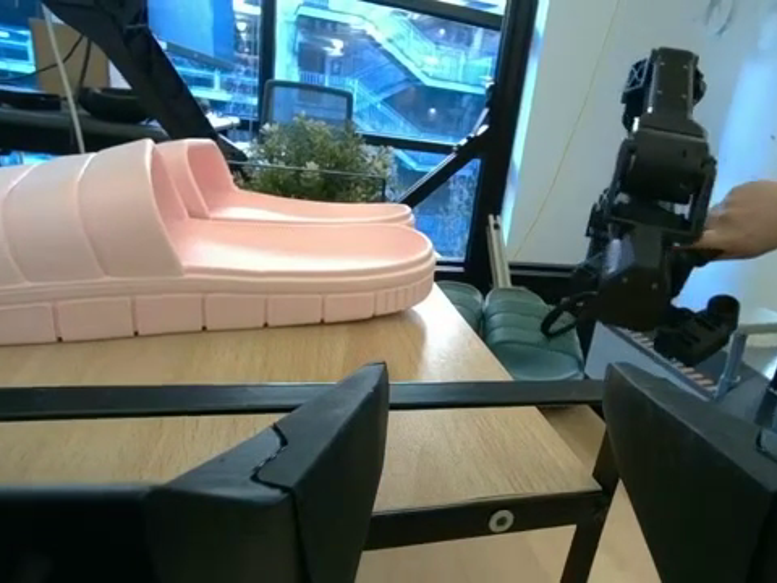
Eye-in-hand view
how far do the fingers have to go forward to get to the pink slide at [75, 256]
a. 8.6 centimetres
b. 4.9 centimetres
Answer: a.
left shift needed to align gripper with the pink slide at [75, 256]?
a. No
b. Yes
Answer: b.
